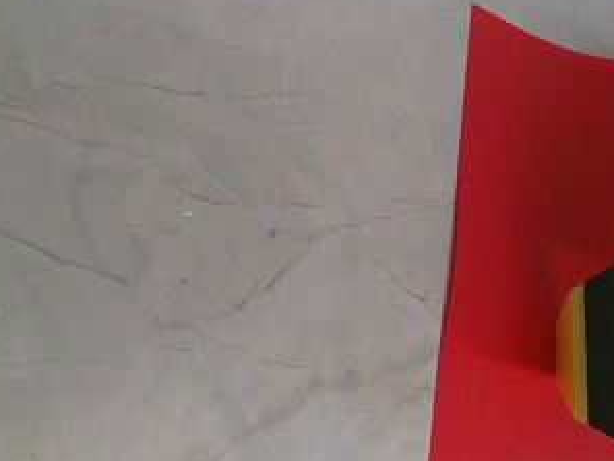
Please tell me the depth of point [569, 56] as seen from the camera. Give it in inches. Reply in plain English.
The camera sees point [569, 56] at a depth of 10.3 inches.

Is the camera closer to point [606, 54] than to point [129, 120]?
No.

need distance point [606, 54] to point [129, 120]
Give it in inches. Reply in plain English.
Taking depth into account, point [606, 54] and point [129, 120] are 6.9 inches apart.

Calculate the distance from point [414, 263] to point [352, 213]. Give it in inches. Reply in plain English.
The distance of point [414, 263] from point [352, 213] is about 0.9 inches.

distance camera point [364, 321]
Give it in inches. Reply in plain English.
The z-distance from the camera to point [364, 321] is 7.9 inches.

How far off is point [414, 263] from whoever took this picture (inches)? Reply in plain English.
From the viewpoint of this photo, point [414, 263] is 8.4 inches away.

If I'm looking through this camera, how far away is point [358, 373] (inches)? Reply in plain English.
Point [358, 373] is at a depth of 7.8 inches.

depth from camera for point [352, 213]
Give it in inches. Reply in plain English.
Seen from the camera, point [352, 213] lies at a depth of 8.0 inches.

